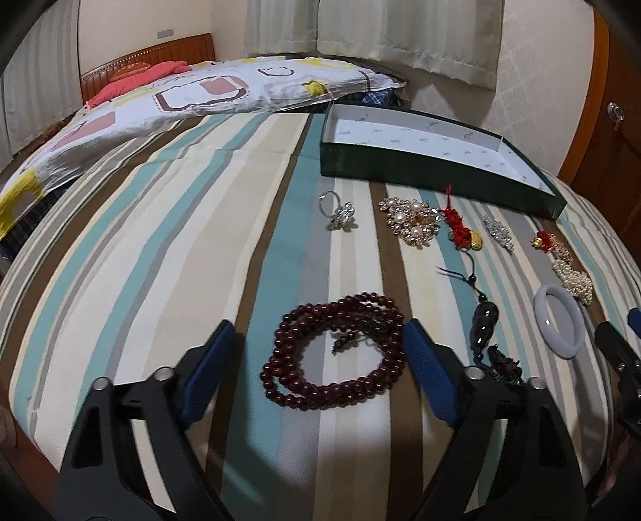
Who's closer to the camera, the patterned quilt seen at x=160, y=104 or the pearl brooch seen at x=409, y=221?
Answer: the pearl brooch
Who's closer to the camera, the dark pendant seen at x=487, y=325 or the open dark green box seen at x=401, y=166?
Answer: the dark pendant
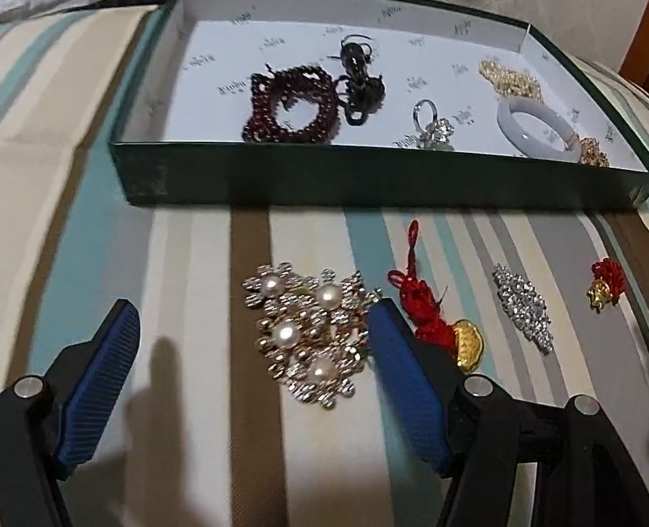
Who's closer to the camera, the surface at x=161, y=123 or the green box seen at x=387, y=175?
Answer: the green box seen at x=387, y=175
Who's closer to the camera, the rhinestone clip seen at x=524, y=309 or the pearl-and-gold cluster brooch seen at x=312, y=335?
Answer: the pearl-and-gold cluster brooch
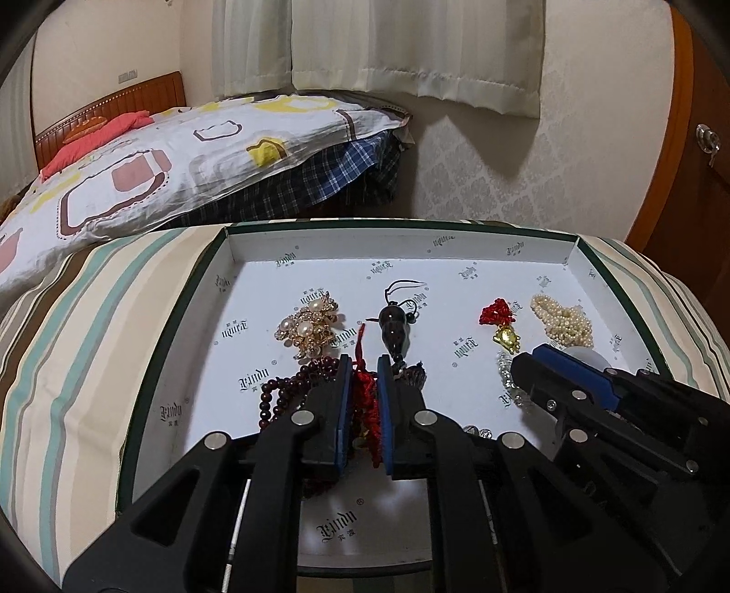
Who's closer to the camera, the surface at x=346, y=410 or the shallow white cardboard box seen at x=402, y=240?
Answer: the surface at x=346, y=410
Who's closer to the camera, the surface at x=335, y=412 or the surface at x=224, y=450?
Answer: the surface at x=224, y=450
